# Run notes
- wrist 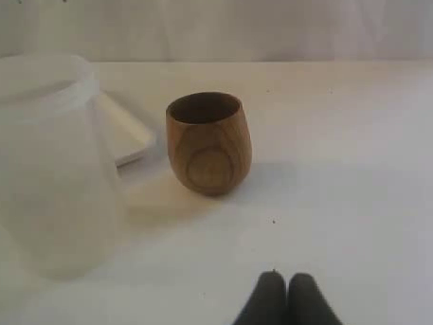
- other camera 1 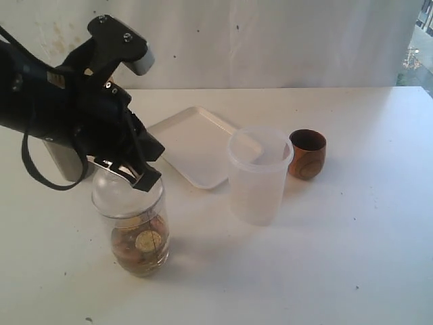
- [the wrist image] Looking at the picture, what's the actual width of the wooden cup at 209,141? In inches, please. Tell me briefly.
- About 3.1 inches across.
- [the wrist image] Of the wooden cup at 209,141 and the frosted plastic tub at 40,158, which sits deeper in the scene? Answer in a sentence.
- The wooden cup is farther.
